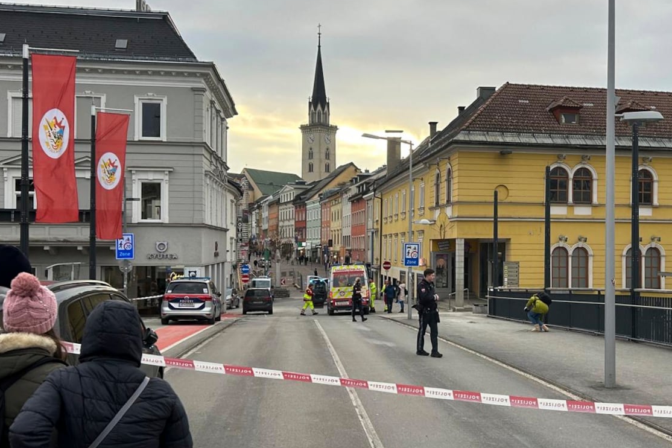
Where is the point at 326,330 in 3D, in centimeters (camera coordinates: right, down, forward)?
(-34, 384, 2563)

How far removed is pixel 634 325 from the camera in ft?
59.6

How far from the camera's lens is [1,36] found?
1672 inches

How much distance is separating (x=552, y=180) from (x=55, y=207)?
31119mm

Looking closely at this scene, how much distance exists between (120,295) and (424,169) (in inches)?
1692

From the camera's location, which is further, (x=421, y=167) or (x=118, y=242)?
(x=421, y=167)

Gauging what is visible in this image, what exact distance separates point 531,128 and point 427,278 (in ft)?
92.2

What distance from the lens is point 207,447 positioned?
7.60 m

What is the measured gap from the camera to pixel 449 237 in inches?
1637

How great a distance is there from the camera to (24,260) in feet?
14.3

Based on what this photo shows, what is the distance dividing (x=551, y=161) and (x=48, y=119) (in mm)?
31382

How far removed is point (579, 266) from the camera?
41.0 meters

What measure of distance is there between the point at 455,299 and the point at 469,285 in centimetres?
589

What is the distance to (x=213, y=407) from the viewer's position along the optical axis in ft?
32.5

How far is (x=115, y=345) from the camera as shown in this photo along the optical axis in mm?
3172

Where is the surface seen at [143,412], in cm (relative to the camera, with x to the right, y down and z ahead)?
(-82, 81, 310)

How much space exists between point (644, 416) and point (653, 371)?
4168 millimetres

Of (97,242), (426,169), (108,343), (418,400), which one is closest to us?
(108,343)

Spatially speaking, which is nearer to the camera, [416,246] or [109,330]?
[109,330]

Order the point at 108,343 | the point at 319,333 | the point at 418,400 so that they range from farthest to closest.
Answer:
the point at 319,333 > the point at 418,400 > the point at 108,343

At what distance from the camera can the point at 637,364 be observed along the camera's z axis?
1386 cm

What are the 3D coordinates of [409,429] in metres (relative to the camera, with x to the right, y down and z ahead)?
(0.89, 2.47, 8.42)
